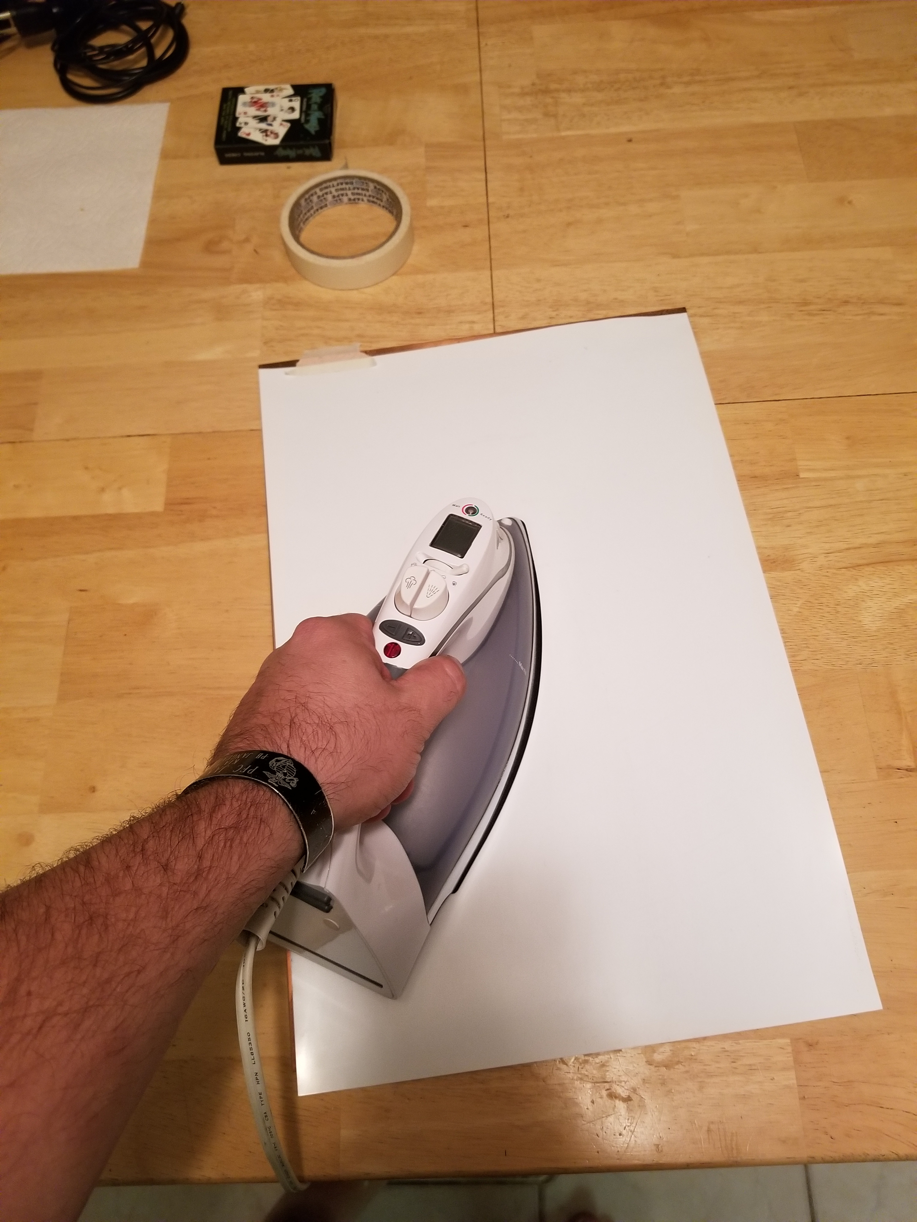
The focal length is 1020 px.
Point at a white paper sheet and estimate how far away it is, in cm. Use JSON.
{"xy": [623, 723], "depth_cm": 57.4}
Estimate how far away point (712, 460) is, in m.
0.648
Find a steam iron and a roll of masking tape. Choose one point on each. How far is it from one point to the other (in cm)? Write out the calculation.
Steam iron: pixel (457, 756), depth ≈ 54.4 cm
Roll of masking tape: pixel (333, 198), depth ≈ 74.3 cm
Gap across the image ≈ 39.1 cm
Depth gap = 74.3 - 54.4 = 19.9 cm
Total distance = sqrt(gap across the image^2 + depth gap^2) = sqrt(39.1^2 + 19.9^2) = 43.9 cm
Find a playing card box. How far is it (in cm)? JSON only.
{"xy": [275, 124], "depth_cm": 77.2}
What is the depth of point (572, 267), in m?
0.717
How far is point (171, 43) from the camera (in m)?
0.827
